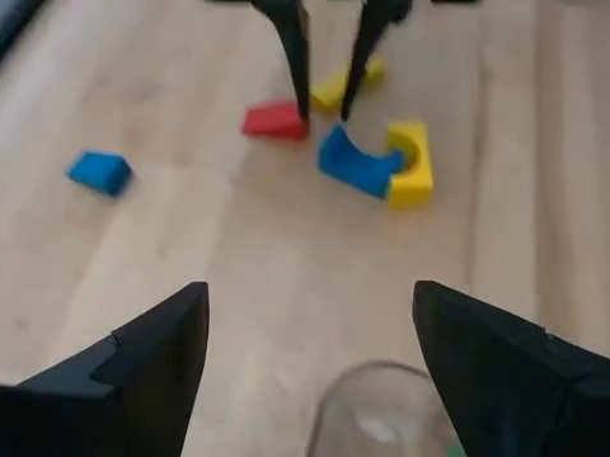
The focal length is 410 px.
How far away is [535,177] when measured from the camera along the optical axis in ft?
1.14

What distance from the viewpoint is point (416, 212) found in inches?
13.10

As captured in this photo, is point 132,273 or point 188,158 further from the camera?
point 188,158

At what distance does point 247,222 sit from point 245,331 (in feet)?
0.29

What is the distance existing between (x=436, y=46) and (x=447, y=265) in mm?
230

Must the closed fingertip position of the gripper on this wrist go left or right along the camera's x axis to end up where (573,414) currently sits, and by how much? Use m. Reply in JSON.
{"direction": "right", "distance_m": 0.036}

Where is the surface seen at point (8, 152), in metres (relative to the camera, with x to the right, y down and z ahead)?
(-0.279, -0.072, 0.363)

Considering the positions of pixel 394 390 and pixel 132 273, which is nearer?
pixel 394 390

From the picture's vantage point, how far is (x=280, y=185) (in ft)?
1.13

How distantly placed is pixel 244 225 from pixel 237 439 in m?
0.15

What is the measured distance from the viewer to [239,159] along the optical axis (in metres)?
0.36

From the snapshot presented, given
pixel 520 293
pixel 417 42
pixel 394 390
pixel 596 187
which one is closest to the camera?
pixel 394 390

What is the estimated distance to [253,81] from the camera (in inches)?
15.63

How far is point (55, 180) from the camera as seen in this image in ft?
1.14

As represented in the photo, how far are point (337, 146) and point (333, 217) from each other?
5.7 centimetres

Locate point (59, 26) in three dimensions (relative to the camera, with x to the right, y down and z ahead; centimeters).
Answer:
(-27.7, -22.9, 44.0)

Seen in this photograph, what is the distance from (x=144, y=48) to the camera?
0.42m

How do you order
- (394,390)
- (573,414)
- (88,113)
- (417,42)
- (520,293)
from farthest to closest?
(417,42)
(88,113)
(520,293)
(394,390)
(573,414)

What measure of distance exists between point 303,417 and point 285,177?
18.6cm

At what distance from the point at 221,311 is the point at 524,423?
0.822ft

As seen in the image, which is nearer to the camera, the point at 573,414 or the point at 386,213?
the point at 573,414

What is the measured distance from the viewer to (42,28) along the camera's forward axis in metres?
0.44

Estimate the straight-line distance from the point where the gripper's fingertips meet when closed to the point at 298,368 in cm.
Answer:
18.6

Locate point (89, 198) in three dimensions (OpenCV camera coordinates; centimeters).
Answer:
(-18.6, -2.6, 34.0)

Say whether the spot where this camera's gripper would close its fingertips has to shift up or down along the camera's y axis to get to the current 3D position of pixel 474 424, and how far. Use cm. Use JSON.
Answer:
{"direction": "down", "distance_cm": 1.7}

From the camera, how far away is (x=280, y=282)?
0.31 m

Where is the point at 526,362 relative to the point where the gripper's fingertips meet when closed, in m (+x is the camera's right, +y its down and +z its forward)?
(0.034, 0.001, -0.043)
